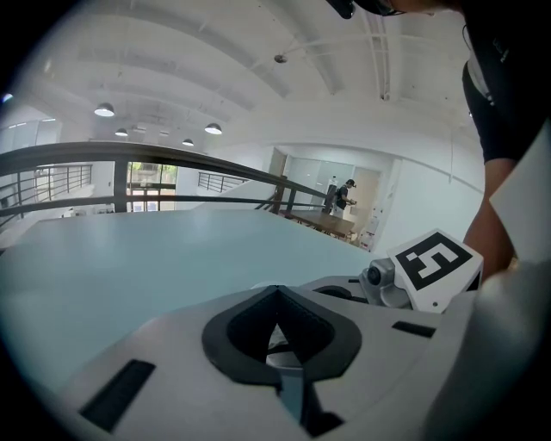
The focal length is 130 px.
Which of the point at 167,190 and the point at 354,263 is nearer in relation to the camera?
the point at 354,263

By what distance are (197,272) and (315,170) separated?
4901mm

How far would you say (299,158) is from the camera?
466.9 centimetres

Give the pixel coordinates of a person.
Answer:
(344, 194)

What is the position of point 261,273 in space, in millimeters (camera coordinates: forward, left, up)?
(273, 31, -115)

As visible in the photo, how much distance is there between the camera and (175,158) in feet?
1.568

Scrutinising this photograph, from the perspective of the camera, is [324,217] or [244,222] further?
[324,217]

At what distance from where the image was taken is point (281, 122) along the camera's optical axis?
313.0 centimetres

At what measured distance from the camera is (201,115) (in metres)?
3.690

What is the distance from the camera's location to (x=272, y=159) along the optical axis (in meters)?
4.079

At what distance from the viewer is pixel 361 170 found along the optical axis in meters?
3.555

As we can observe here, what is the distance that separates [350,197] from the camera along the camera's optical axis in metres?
3.771

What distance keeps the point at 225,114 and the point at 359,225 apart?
19.553ft

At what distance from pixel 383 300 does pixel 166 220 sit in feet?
1.906

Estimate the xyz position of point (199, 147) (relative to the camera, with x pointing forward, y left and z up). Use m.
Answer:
(5.181, 3.619, 3.493)

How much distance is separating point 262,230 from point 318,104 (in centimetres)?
369.7

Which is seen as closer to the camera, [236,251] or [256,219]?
[236,251]

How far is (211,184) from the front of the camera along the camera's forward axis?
17.016ft
